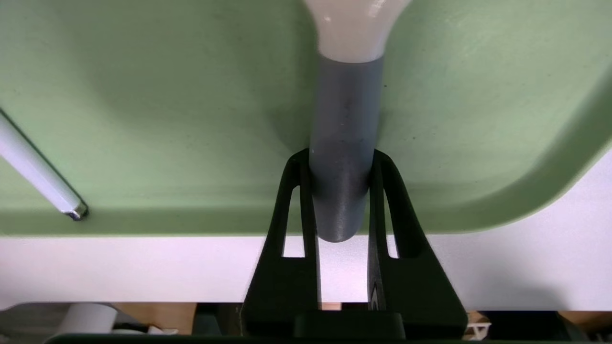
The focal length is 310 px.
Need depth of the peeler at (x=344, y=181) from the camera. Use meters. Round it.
0.11
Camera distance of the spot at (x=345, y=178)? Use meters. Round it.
0.11
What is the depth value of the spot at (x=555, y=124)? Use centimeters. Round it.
11
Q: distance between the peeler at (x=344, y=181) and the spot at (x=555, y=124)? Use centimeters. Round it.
8
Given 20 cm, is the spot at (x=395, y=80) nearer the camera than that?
yes
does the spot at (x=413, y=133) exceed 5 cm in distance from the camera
yes
